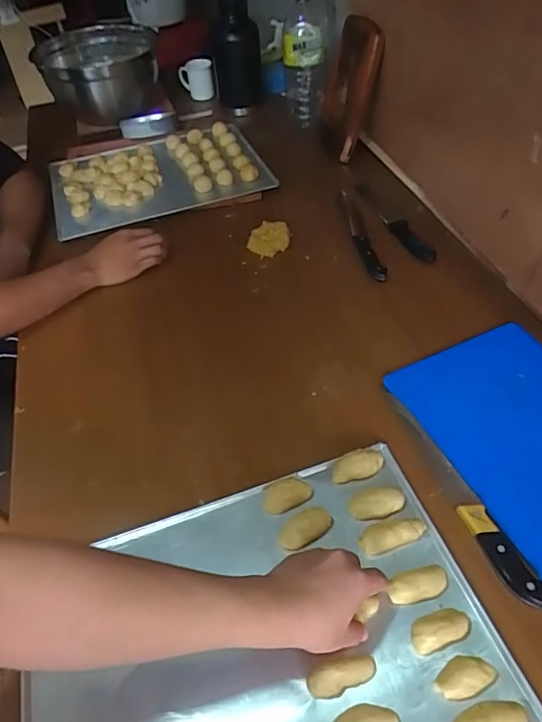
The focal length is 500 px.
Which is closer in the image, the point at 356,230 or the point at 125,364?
the point at 125,364

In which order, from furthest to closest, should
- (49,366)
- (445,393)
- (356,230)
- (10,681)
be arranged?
(356,230), (49,366), (445,393), (10,681)

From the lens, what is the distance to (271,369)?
74.9 centimetres

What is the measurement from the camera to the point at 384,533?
1.796ft

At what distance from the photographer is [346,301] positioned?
0.805 metres

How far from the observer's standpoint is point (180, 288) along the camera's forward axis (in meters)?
0.862

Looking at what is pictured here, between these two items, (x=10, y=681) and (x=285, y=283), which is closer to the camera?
(x=10, y=681)

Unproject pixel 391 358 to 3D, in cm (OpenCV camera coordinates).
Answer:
(17.7, -0.4, 74.0)

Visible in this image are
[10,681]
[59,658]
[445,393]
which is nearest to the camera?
[59,658]

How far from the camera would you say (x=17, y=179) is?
0.951m

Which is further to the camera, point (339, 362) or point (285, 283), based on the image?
point (285, 283)

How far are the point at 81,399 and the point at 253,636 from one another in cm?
45.8

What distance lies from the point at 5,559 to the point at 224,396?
0.433 m

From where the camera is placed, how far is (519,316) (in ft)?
2.565

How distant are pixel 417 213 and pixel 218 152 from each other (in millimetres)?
426

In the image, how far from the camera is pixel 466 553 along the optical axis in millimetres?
545

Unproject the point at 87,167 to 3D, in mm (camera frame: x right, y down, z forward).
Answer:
(-384, -406, 1049)

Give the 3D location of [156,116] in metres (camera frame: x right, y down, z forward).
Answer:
(-0.266, -0.569, 1.163)

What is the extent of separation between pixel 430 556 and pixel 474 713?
0.145m

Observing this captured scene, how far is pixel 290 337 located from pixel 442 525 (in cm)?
34.8

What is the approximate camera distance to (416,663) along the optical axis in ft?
1.574

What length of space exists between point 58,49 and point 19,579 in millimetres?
1222

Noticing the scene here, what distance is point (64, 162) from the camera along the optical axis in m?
1.079
